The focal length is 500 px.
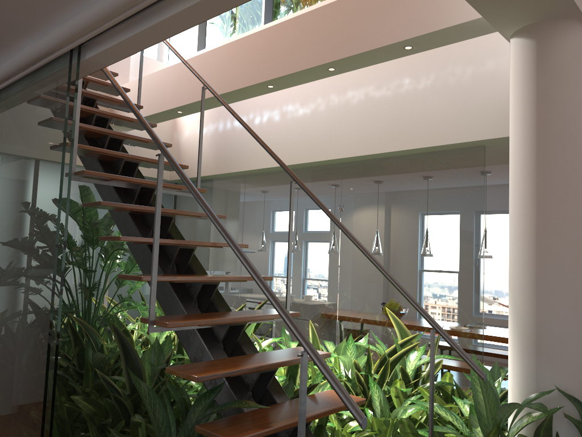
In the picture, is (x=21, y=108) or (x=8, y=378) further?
(x=21, y=108)

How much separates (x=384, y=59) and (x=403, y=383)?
6.35 ft

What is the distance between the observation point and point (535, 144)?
2275 millimetres

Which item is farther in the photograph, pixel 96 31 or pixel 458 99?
pixel 458 99

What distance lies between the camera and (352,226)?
411 centimetres

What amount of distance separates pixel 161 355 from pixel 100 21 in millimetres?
1836

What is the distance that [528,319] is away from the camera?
2236 millimetres

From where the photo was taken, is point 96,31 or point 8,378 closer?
point 96,31

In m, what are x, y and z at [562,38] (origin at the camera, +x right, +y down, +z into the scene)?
(1.22, -0.81, 2.27)

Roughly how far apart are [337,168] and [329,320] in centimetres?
127

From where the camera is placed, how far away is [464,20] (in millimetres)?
2623

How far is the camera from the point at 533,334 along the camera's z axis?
2.21 metres

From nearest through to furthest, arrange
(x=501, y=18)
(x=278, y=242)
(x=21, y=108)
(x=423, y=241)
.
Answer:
(x=501, y=18) < (x=21, y=108) < (x=423, y=241) < (x=278, y=242)

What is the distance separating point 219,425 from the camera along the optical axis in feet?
5.81

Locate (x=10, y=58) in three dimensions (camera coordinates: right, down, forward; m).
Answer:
(-1.30, -0.74, 2.34)

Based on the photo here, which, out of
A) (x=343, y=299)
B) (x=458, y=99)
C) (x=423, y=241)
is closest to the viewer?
(x=458, y=99)

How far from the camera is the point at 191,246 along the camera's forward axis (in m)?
2.53

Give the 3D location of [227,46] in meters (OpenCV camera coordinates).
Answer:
(-0.50, -1.34, 3.94)

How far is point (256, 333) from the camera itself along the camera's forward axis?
15.6 ft

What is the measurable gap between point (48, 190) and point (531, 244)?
2134mm

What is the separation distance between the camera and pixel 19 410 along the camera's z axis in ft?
7.18

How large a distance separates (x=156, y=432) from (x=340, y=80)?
3116mm

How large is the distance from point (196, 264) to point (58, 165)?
0.84m
